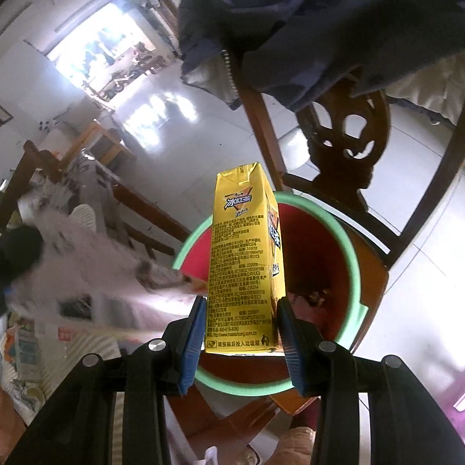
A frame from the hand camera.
[request] How wide does the yellow packet near 245,282 measure in millimetres? Leave out the unit.
[reply] 43
[request] Distance of the yellow packet near 245,282 from the lens in millimetres? Leave out the unit.
[reply] 116
